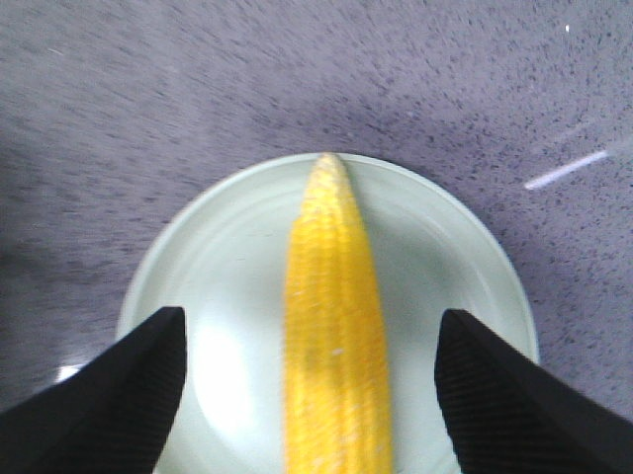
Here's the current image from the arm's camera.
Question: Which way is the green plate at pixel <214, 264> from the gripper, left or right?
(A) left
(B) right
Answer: (A) left

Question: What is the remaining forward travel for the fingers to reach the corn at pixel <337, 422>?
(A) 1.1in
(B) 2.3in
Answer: (B) 2.3in

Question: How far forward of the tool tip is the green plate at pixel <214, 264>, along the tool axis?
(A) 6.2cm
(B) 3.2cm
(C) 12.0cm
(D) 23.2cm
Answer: (C) 12.0cm

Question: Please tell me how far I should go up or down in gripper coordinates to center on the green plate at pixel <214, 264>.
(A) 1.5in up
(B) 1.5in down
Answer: (B) 1.5in down

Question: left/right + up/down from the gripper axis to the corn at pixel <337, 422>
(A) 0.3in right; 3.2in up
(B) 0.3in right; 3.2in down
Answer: (B) 0.3in right; 3.2in down

